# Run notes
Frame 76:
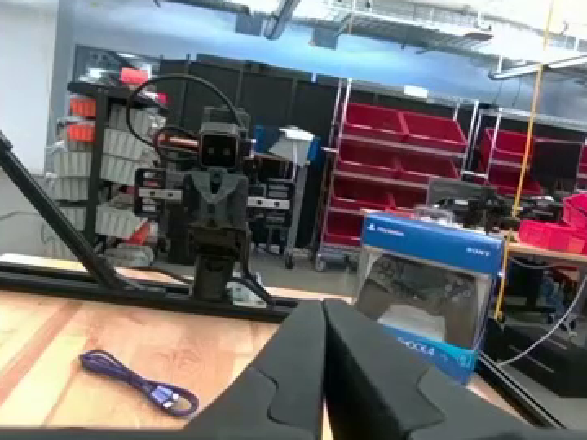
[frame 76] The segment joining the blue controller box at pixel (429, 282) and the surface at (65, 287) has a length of 0.48 metres.
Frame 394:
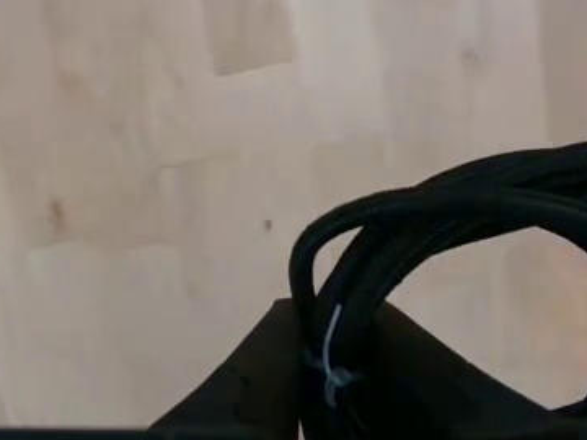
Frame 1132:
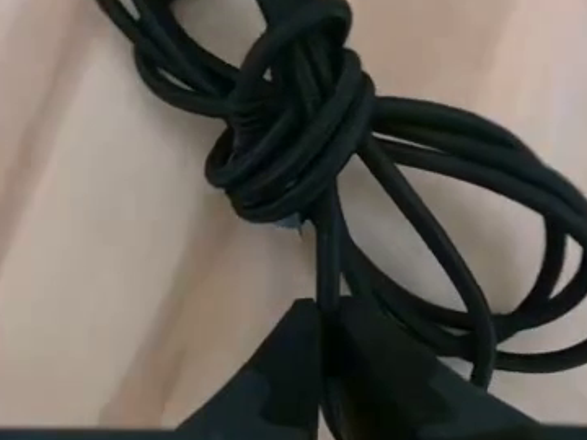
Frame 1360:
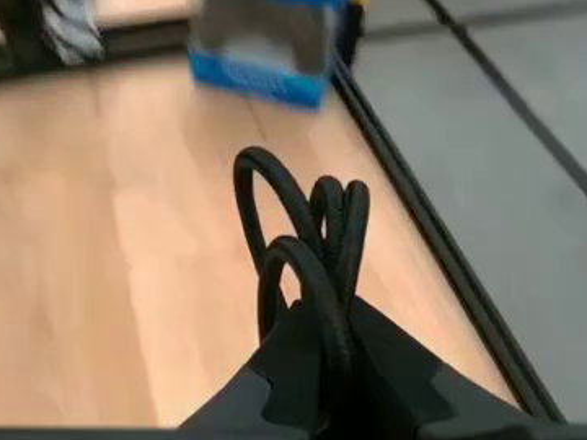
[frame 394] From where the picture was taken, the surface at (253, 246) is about 0.33 metres away.
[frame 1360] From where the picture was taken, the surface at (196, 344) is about 0.46 metres away.
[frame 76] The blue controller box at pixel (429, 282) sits 0.66 metres from the camera.
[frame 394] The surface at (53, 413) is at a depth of 0.34 metres.
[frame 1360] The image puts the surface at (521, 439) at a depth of 0.04 metres.
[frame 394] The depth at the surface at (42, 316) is 0.33 metres.
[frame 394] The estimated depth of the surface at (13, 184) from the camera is 0.31 metres.
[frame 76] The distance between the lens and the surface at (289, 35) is 4.96 metres.
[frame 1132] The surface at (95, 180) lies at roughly 0.12 metres from the camera.
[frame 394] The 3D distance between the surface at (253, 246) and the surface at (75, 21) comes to 0.17 metres.
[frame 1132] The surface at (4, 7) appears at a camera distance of 0.12 metres.
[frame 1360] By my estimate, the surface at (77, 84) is 0.65 metres from the camera.
